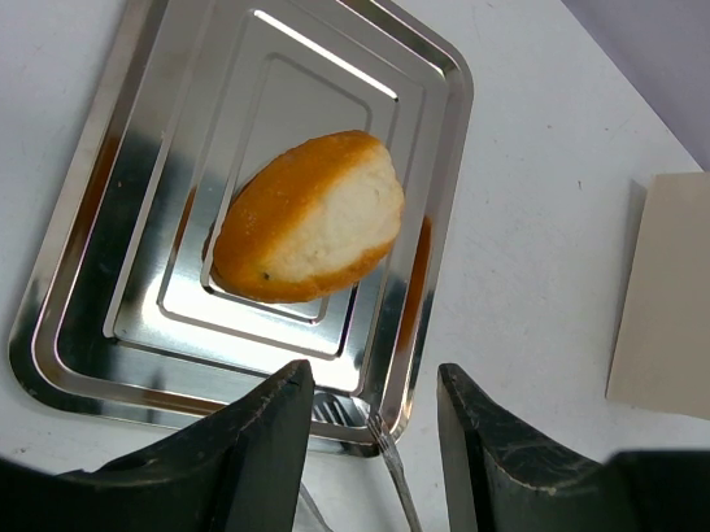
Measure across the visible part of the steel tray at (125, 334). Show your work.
True size: about 26.4 cm
Edge pixels: (67, 173), (441, 248)
Size in pixels = sqrt((441 - 67)^2 + (248 - 173)^2) = 381 px
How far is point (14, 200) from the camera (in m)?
0.273
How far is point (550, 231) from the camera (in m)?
0.512
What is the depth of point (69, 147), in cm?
28.8
